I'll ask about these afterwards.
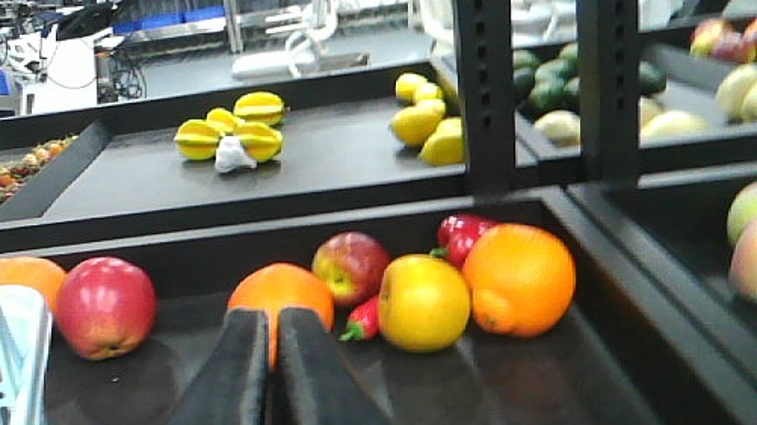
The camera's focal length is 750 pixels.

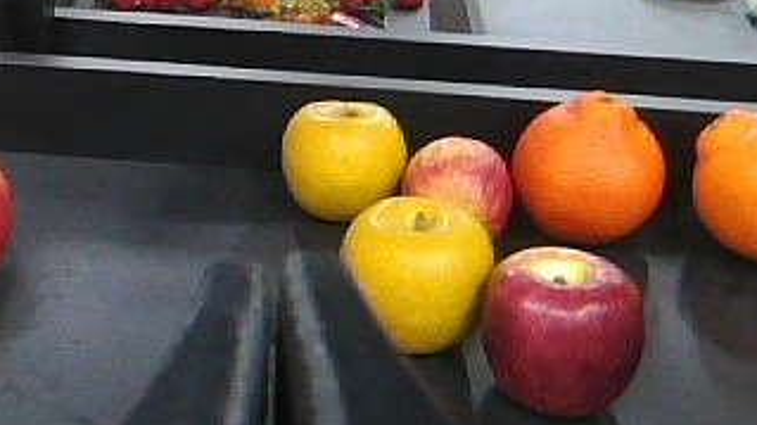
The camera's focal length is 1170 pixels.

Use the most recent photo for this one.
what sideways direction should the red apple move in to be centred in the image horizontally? Left.
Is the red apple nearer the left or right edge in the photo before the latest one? Left.
